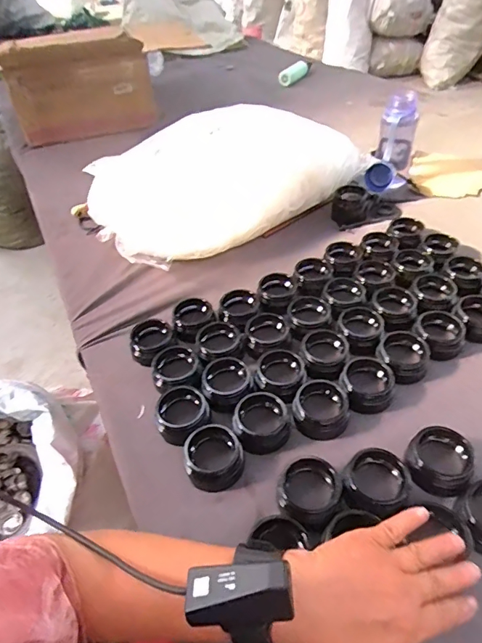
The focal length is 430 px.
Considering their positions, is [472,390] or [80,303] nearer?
[472,390]

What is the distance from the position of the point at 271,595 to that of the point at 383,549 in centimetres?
12.4

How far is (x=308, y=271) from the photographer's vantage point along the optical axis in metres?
0.705

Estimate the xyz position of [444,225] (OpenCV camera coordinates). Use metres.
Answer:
(0.380, -0.180, 0.801)

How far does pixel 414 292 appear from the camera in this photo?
2.129ft

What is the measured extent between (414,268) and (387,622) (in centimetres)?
52.9

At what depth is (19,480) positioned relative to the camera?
0.963 meters

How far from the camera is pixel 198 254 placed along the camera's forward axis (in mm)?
769

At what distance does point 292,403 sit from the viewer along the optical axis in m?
0.530

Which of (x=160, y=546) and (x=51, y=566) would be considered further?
(x=160, y=546)

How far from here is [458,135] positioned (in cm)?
110.8

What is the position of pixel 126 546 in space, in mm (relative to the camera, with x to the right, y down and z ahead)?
(-91, 179, 341)

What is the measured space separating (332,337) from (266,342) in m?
0.091

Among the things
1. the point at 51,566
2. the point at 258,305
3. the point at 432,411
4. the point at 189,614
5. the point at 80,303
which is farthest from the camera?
the point at 80,303

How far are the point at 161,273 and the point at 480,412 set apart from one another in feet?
1.729

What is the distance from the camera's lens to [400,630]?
30.5 centimetres

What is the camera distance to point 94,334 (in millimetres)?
663

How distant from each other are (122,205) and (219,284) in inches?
10.35

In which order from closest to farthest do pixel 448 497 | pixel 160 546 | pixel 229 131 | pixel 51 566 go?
1. pixel 51 566
2. pixel 160 546
3. pixel 448 497
4. pixel 229 131

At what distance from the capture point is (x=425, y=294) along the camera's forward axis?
2.155ft

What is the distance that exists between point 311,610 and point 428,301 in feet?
1.571

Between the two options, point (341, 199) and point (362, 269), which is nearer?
point (362, 269)

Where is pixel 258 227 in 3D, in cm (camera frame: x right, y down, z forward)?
(3.3, -17.2, 78.4)
